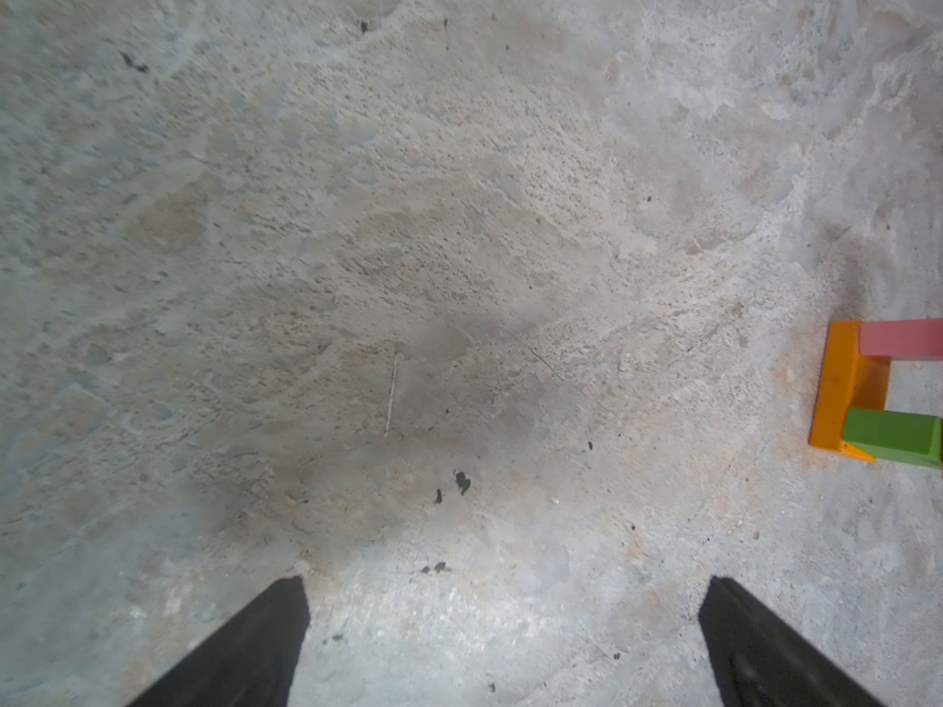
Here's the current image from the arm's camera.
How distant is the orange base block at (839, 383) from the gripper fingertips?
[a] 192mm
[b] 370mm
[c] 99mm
a
